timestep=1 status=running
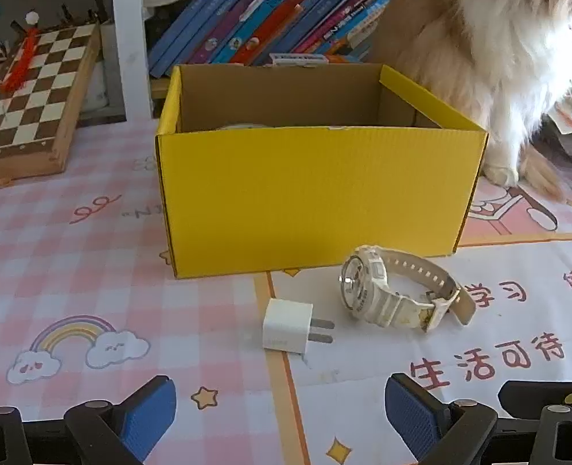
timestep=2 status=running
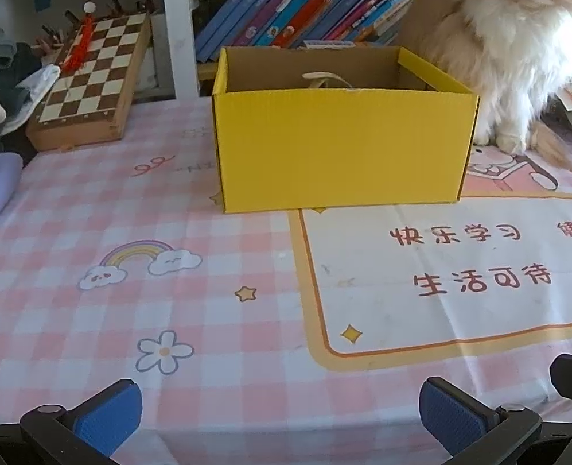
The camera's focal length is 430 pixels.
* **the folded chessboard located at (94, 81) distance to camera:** 56.4 centimeters
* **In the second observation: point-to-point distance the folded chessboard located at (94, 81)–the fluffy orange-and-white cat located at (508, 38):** 55.8 centimeters
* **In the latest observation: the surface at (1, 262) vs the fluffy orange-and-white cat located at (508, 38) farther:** the fluffy orange-and-white cat located at (508, 38)
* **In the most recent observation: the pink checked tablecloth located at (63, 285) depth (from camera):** 32.2 centimeters
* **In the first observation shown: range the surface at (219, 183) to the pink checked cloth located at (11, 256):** 22.1 centimeters
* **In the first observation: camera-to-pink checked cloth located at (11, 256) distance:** 33.6 centimeters
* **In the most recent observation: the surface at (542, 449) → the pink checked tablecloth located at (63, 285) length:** 34.9 centimeters
